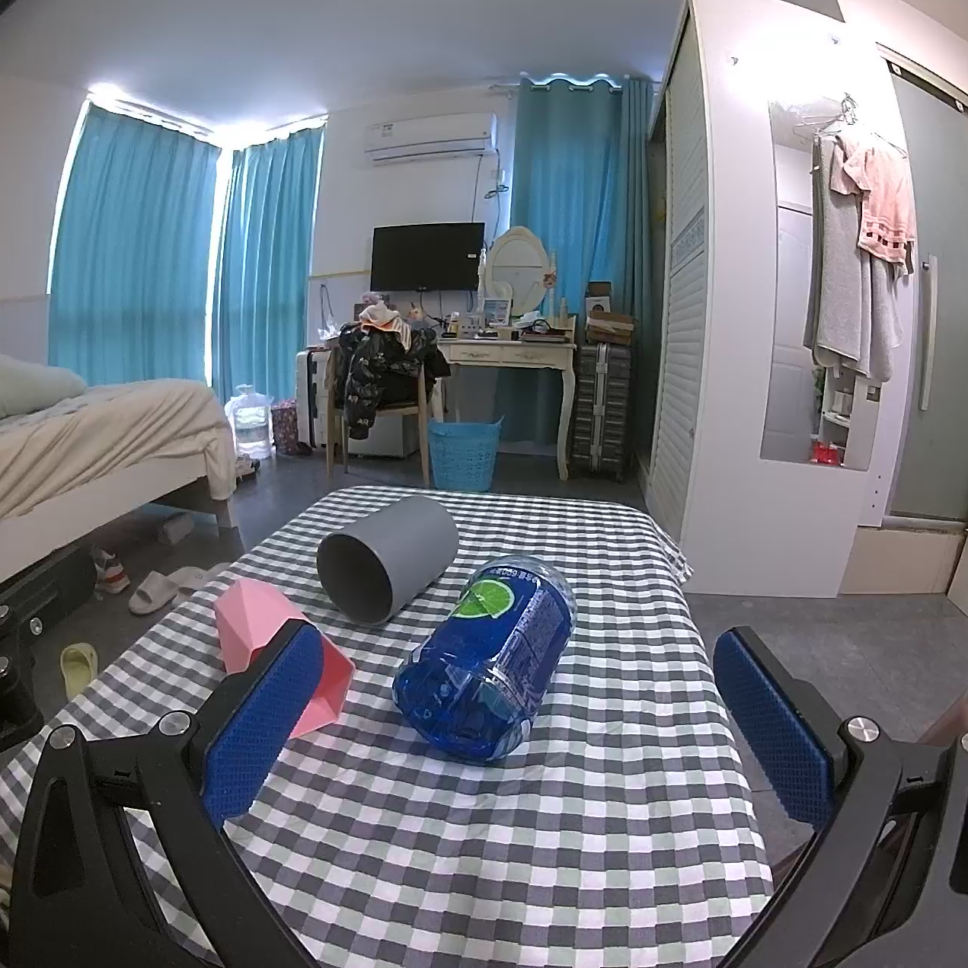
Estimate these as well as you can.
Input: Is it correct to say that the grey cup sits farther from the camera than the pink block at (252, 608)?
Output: yes
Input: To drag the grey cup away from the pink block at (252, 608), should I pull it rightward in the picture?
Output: yes
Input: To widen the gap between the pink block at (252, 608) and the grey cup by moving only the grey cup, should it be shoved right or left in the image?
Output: right
